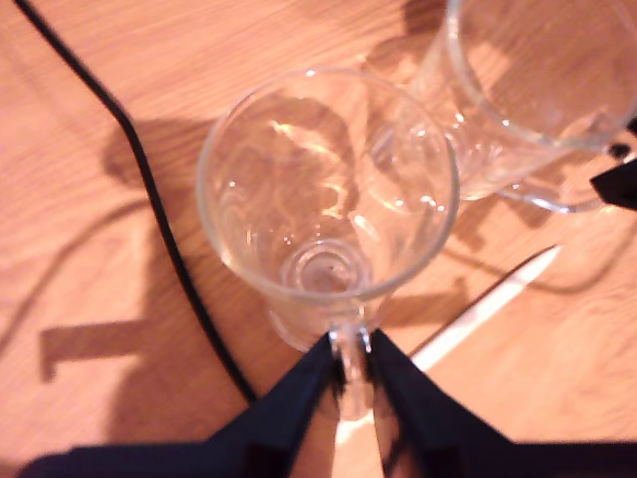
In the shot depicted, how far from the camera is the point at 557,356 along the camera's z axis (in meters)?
0.24

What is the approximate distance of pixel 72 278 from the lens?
0.700 feet

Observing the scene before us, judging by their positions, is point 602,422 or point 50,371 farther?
point 602,422

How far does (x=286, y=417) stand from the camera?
88 mm

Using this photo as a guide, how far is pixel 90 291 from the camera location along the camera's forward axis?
213 millimetres

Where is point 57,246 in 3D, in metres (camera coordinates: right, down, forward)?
(-0.110, 0.003, 0.215)

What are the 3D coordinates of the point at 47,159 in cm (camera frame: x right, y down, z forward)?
(-11.8, -3.5, 22.3)

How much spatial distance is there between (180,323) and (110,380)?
3.4 centimetres

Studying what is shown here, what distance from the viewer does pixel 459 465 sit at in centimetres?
5.7

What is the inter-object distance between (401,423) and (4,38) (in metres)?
0.25

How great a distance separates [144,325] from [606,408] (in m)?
0.22

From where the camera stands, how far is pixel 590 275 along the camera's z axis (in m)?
0.25

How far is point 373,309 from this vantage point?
228mm

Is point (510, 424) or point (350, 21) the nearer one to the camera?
point (510, 424)

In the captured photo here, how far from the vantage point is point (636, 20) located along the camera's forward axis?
294 mm

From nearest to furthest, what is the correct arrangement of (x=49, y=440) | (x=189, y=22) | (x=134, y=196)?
(x=49, y=440)
(x=134, y=196)
(x=189, y=22)

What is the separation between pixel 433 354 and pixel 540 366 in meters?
0.06

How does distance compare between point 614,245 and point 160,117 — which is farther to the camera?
point 614,245

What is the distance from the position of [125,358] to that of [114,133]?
10.0cm

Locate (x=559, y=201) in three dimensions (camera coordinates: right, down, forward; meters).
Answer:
(0.128, -0.020, 0.257)

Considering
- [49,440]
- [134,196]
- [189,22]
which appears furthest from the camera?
[189,22]

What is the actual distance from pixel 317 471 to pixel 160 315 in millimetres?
138

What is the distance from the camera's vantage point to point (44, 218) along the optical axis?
0.22 meters
